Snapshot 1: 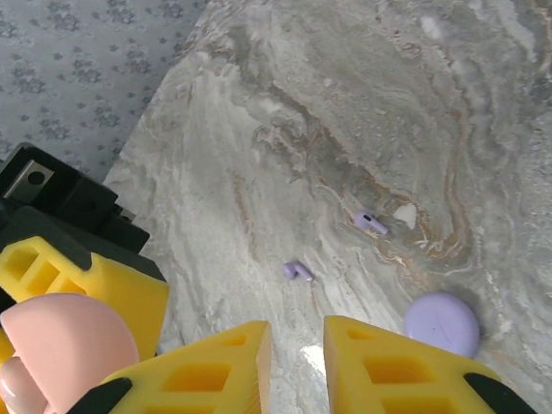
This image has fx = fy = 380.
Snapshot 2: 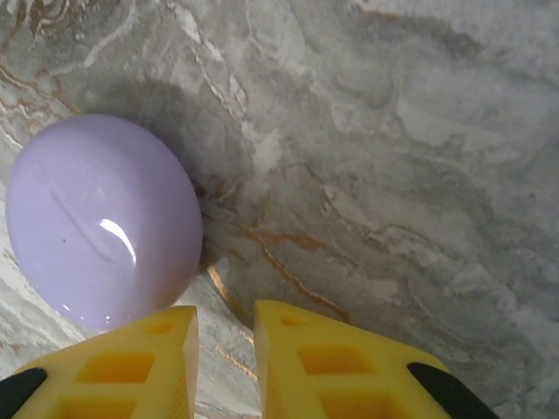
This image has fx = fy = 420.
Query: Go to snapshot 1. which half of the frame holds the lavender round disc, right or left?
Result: right
